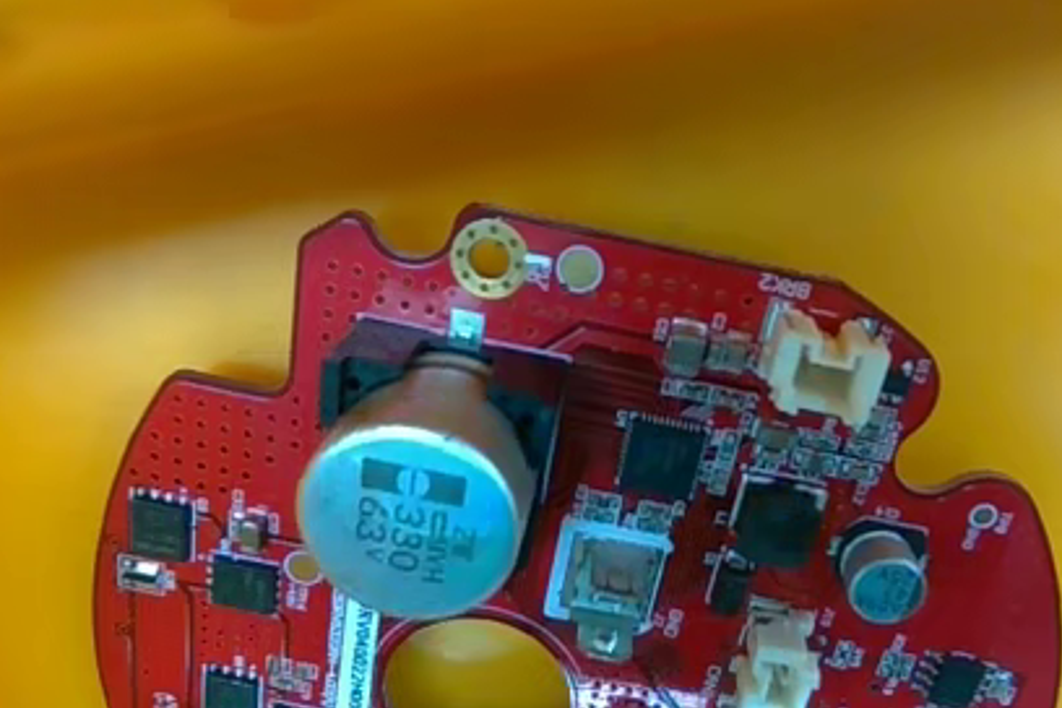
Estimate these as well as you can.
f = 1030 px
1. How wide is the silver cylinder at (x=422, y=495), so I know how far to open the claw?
0.7 inches wide.
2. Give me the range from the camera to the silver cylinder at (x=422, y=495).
About 3.0 inches from the camera.
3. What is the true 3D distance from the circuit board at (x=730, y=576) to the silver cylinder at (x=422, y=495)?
I'd say 1.2 inches.
